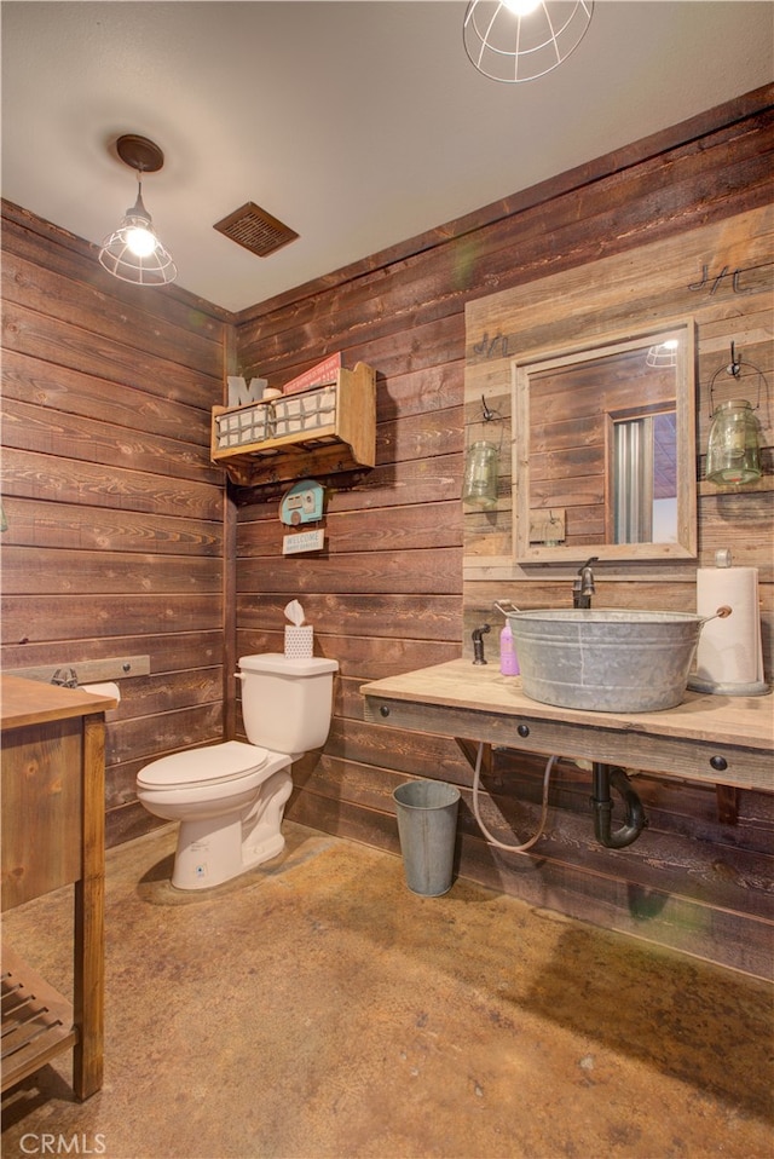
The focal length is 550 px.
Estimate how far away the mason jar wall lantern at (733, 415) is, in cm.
140.8
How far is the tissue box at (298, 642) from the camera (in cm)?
227.7
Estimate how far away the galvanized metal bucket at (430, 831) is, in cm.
181.2
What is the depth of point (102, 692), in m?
2.062
